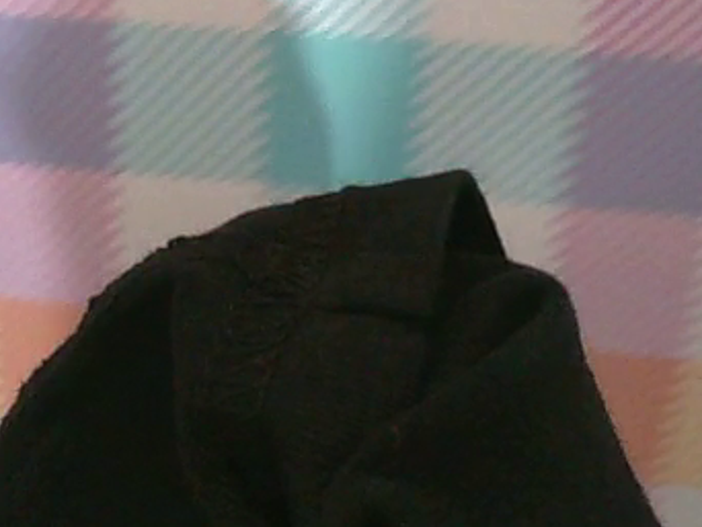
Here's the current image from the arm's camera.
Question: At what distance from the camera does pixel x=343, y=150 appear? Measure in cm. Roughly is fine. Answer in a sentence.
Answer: Pixel x=343, y=150 sits about 47 centimetres away.

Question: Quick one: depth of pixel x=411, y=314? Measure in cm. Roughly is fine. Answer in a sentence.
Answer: It's roughly 8 centimetres from the lens.

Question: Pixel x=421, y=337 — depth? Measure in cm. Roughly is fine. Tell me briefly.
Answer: Close to 8 centimetres.

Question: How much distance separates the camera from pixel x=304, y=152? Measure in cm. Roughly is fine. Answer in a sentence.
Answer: It's roughly 47 centimetres from the lens.

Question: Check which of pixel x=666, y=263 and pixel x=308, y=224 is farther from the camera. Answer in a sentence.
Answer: Pixel x=666, y=263, it's more distant.

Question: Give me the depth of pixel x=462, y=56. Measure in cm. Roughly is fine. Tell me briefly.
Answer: Close to 45 centimetres.

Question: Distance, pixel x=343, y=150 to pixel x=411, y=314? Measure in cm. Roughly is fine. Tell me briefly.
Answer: Around 39 centimetres, point to point.

